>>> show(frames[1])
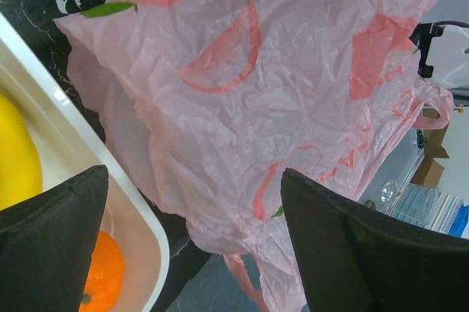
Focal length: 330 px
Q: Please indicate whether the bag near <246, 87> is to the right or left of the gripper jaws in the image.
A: right
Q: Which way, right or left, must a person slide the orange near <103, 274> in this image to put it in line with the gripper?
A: right
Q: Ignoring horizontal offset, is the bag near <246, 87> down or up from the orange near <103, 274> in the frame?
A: up
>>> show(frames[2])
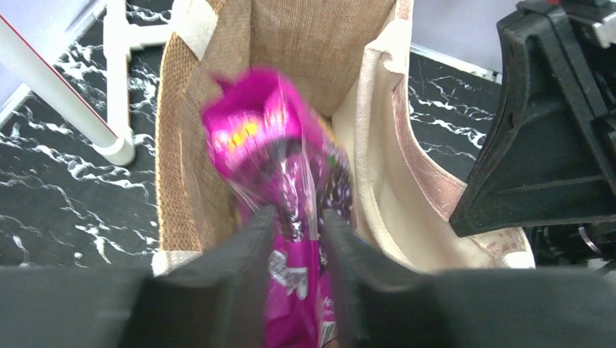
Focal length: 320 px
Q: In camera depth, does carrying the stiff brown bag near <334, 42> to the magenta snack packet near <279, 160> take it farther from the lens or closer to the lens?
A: closer
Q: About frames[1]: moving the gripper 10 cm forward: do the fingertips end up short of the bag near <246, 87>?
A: no
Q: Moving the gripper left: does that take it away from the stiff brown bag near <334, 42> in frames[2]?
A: yes
